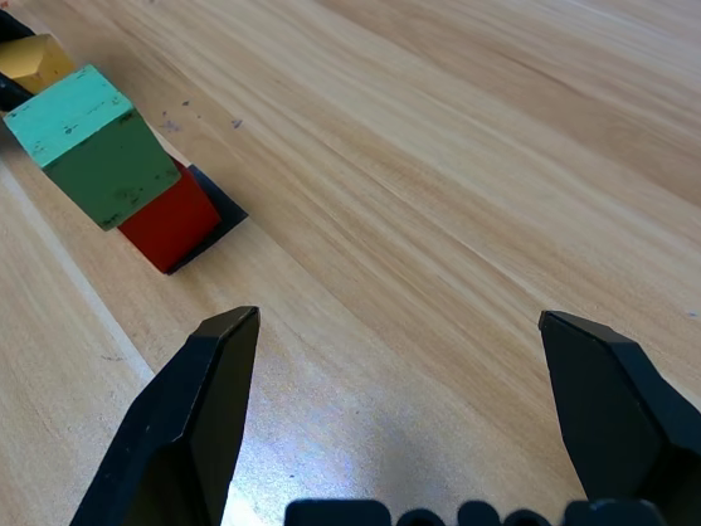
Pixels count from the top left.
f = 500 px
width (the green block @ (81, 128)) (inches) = 1.5
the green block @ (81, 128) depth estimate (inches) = 7.2
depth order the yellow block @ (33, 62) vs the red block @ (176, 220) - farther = yellow block
